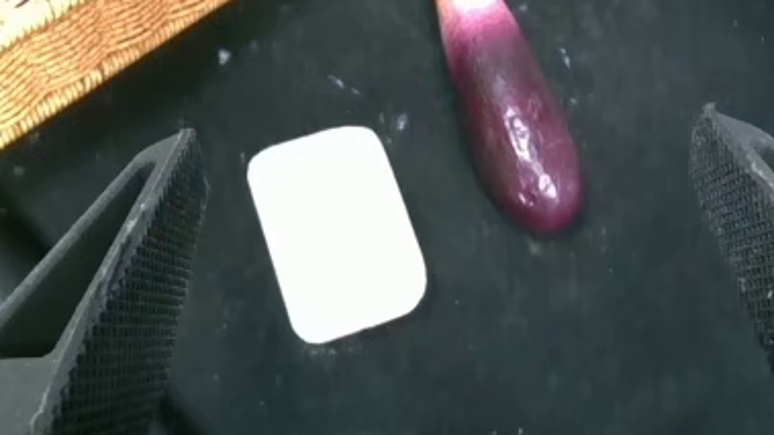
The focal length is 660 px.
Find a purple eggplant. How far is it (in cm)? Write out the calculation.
Pixel: (521, 143)
Edge pixels: (459, 95), (535, 65)
Span in pixels = √((535 − 459)² + (95 − 65)²) = 82 px
Actual span ≈ 3.8 cm
Depth = focal length × actual span ÷ span in pixels = 660 × 3.8 ÷ 82 = 30.6 cm
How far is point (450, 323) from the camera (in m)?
0.292
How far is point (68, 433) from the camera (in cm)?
7.0
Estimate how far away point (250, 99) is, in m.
0.310
